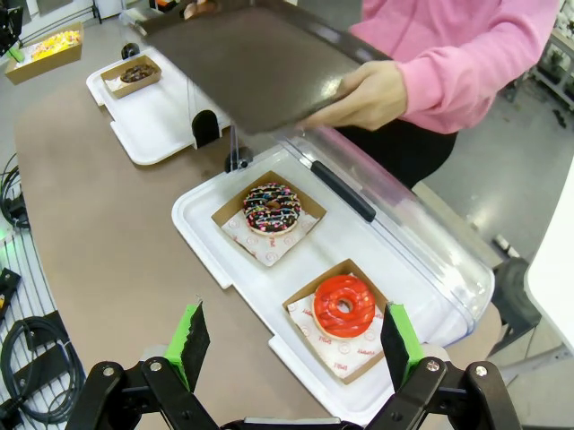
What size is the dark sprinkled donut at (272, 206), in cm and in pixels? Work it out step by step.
Real size ~ 9.0 cm
Opposite edges: (245, 214), (300, 203)
Size in pixels = sqrt((300 - 245)**2 + (214 - 203)**2) = 56 px
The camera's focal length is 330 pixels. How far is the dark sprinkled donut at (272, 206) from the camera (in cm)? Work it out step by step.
Depth = focal length * real size / size in pixels = 330 * 9.0 / 56 = 53.0 cm
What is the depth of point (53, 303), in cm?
55.9
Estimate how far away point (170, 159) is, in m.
0.610
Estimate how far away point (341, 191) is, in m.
0.548
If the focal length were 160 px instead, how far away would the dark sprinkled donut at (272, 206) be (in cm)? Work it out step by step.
Depth = focal length * real size / size in pixels = 160 * 9.0 / 56 = 25.7 cm
